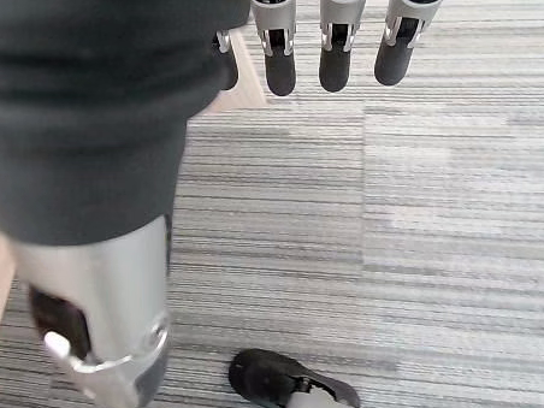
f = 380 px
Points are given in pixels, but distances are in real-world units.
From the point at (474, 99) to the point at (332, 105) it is 0.226 m.
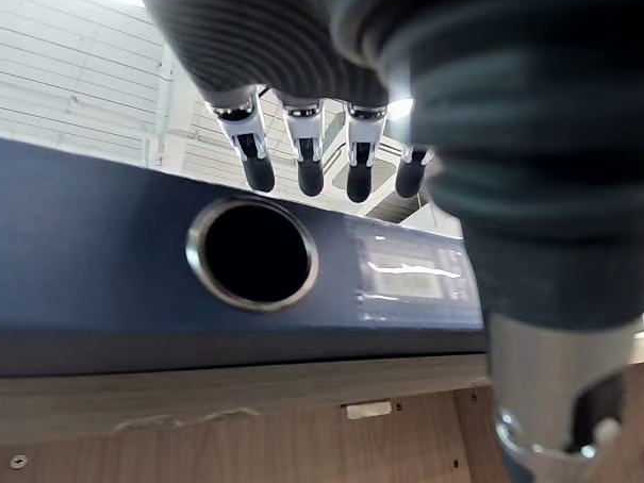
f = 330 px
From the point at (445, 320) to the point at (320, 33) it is 0.122 m.
